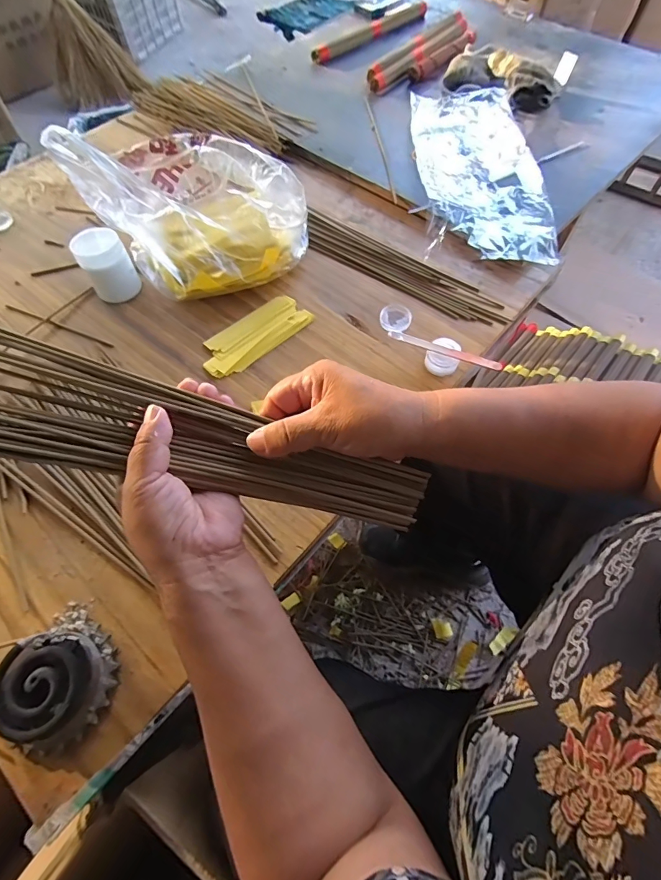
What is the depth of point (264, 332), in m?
0.482
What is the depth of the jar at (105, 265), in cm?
49.3
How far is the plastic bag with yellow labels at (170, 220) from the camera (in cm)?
49.1
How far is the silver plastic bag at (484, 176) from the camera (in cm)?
59.9
